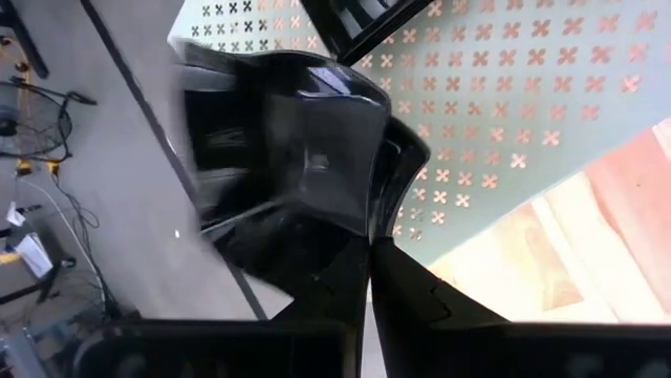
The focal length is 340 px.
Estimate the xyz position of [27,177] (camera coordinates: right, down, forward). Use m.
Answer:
(-2.401, -0.111, 2.592)

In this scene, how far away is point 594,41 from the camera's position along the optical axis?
0.456 feet

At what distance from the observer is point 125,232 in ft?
7.167

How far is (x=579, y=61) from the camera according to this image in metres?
0.143

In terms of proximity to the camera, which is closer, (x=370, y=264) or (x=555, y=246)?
(x=370, y=264)

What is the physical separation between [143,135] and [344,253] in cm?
211.0

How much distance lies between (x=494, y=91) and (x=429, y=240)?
8.6 centimetres

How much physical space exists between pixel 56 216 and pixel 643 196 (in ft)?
10.741

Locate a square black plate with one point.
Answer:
(303, 137)

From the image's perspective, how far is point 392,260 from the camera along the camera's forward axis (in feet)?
0.283

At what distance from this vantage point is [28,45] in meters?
2.146

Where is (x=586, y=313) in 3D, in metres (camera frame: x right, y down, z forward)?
(0.216, 0.105, 0.293)

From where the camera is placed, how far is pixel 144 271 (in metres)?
2.189

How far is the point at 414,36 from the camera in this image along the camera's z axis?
0.171 metres

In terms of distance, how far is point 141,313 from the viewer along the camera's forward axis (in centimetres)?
232.1

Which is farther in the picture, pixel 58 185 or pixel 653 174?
pixel 58 185

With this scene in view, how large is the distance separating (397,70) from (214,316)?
6.807ft

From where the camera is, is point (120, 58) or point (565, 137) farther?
point (120, 58)
